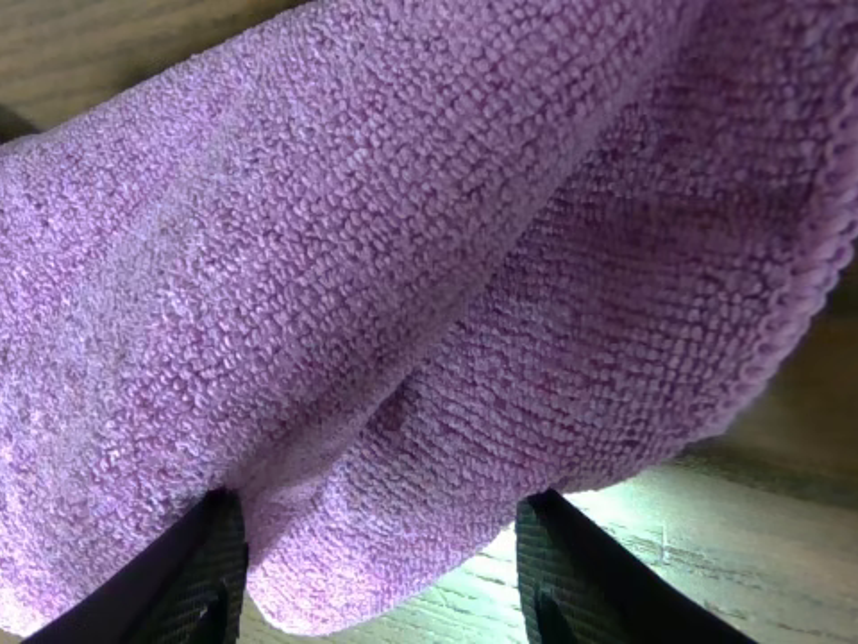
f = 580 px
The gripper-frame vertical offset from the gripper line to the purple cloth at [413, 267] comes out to 4 centimeters up.
